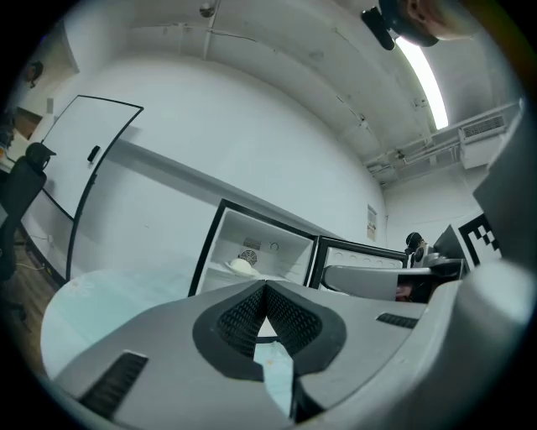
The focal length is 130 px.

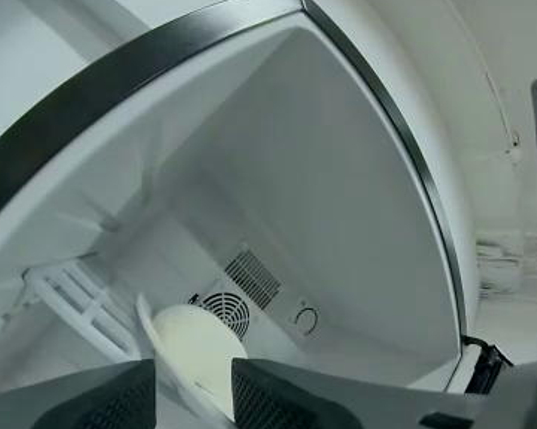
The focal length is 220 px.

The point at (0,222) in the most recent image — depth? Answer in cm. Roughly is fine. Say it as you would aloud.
four centimetres
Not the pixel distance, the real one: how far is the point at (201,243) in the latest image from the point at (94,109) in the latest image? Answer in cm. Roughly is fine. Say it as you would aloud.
twenty-three centimetres
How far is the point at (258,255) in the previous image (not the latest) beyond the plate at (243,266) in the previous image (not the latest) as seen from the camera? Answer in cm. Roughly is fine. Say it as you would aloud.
eighteen centimetres
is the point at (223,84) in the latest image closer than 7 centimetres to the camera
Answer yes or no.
no
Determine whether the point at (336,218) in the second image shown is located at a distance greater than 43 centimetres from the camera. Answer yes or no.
no
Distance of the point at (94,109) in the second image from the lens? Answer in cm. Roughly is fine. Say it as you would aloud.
six centimetres
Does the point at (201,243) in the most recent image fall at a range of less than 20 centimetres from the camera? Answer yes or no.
no
